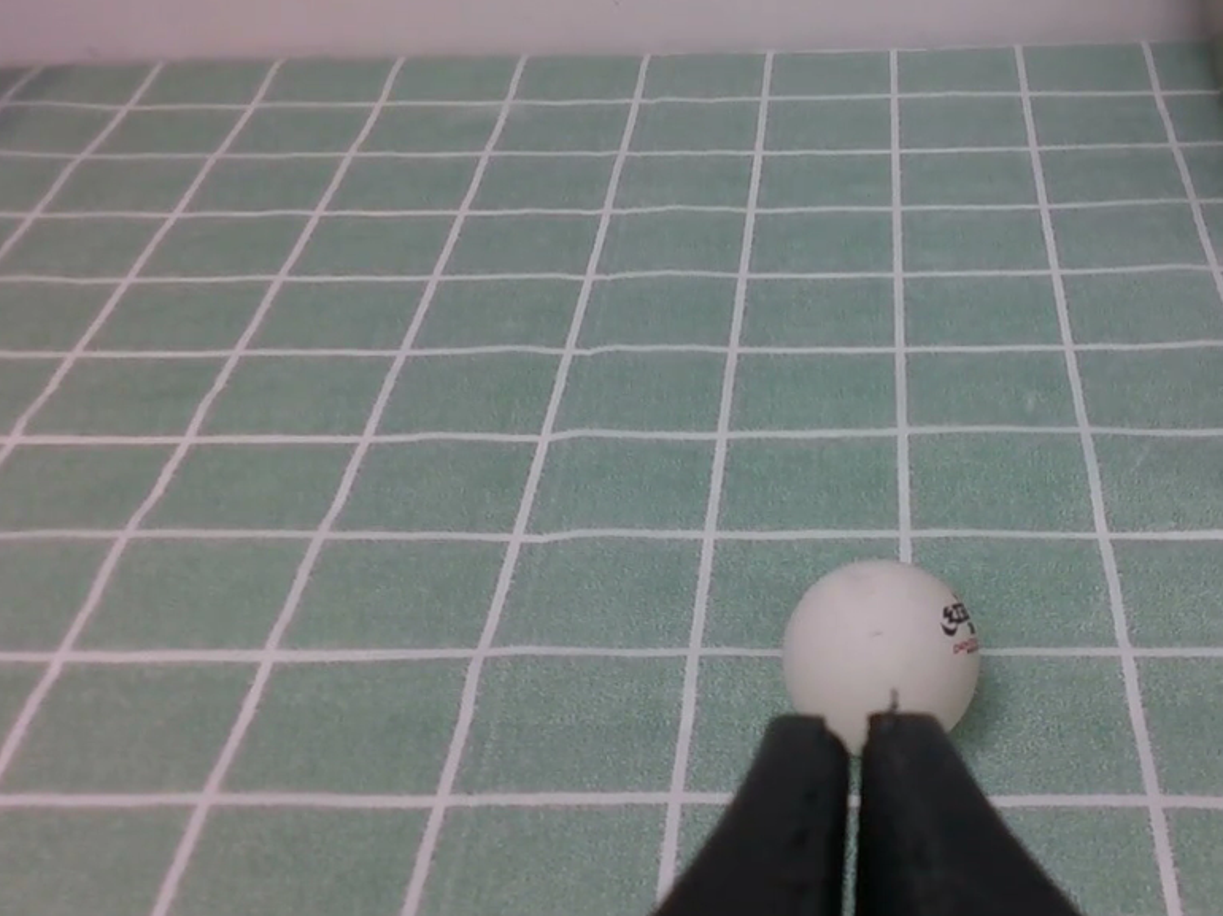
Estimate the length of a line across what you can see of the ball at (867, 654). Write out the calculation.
True size ≈ 3.8 cm
Opposite edges: (785, 676), (973, 626)
Size in pixels = √((973 − 785)² + (676 − 626)²) = 195 px
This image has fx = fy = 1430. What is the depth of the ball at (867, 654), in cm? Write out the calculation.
Depth = focal length × true size / size in pixels = 1430 × 3.8 / 195 = 27.9 cm
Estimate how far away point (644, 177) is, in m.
0.467
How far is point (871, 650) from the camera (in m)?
0.268
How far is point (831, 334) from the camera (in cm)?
39.6
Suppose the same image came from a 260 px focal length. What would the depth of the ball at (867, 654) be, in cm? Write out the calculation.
Depth = focal length × true size / size in pixels = 260 × 3.8 / 195 = 5.1 cm
